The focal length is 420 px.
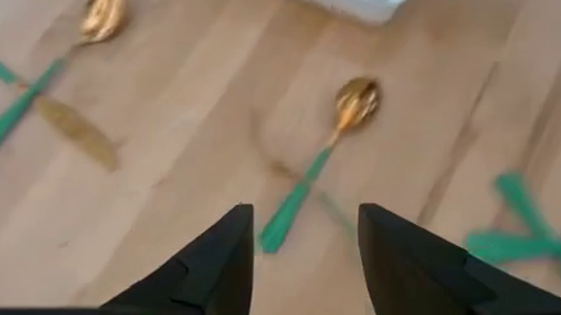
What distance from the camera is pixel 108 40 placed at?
379 millimetres

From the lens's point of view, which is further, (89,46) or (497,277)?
(89,46)

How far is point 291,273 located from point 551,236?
7.53 inches

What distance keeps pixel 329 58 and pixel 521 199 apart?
0.187 m

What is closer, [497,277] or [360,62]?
[497,277]

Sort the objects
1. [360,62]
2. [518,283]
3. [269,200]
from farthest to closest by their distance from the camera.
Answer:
[360,62]
[269,200]
[518,283]

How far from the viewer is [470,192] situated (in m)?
0.321

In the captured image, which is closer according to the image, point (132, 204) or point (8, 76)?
point (132, 204)

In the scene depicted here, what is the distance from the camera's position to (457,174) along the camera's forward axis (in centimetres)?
32.5

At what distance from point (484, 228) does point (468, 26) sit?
17.7cm

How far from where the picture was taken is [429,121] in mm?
340

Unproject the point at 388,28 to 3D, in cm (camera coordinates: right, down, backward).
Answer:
(9.5, -11.4, -36.9)

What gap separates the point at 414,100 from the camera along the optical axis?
0.347 meters

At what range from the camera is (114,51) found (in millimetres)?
375

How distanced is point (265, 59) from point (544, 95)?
0.232 m

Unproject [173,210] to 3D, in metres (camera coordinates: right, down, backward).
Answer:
(-0.085, 0.042, -0.326)

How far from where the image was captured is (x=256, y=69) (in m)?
0.362

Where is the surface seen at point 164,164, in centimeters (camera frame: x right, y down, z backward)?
(-9.6, 0.6, -33.8)

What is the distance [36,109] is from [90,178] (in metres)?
0.088

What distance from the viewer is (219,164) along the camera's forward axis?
1.104ft

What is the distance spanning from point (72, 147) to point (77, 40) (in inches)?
4.28

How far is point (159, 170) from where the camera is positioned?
13.26 inches

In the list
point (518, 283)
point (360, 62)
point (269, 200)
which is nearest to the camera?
point (518, 283)
